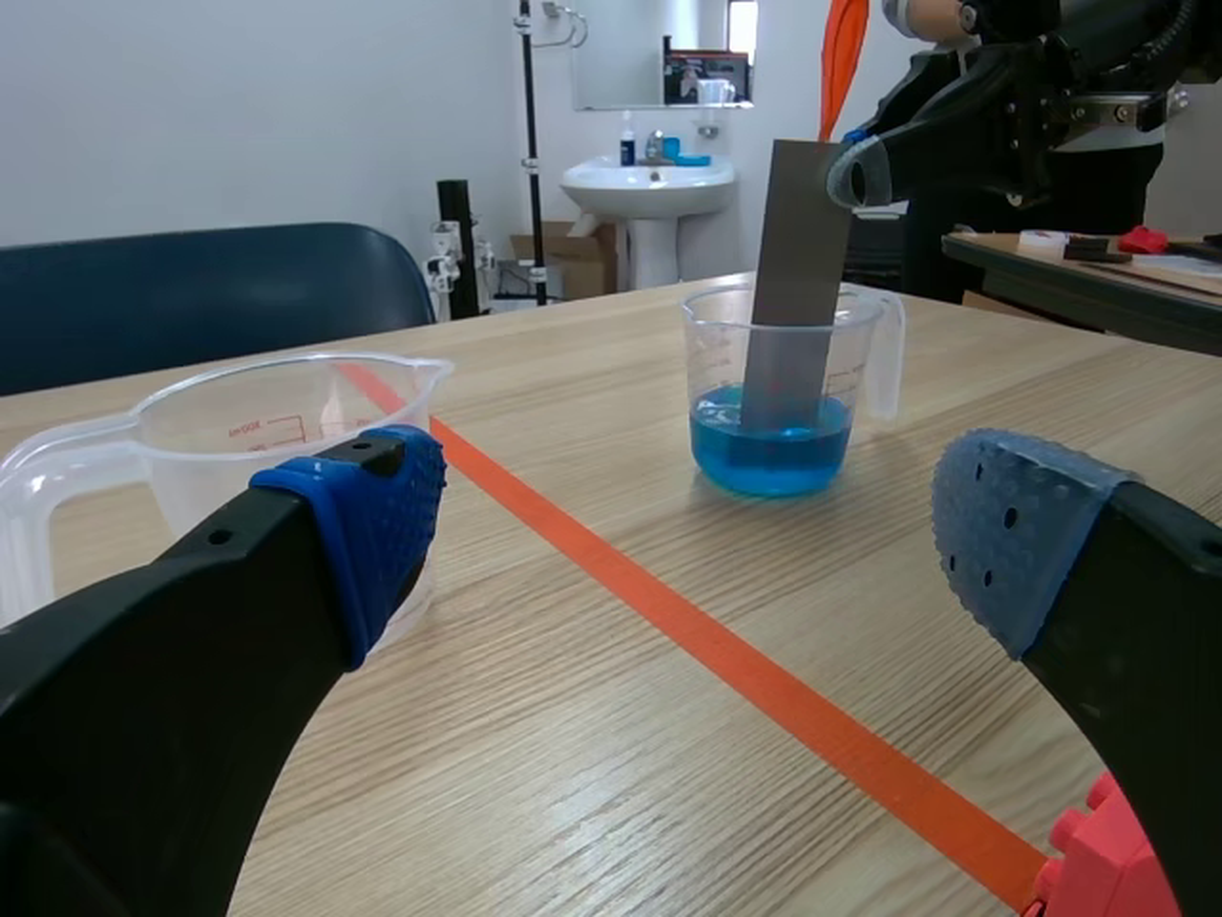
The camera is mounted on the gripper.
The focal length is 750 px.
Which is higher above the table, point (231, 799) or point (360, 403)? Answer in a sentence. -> It's point (231, 799).
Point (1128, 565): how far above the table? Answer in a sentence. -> Its height is 12 cm.
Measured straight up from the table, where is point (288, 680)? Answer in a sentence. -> It's 10 cm up.
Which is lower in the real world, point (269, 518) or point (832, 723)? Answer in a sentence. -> It's point (832, 723).
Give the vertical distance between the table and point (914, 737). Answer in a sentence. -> It's 0 cm up.
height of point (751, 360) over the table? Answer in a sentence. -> It's 7 cm up.
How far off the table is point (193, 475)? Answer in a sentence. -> It's 8 cm up.
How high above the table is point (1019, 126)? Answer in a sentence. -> Its height is 16 cm.
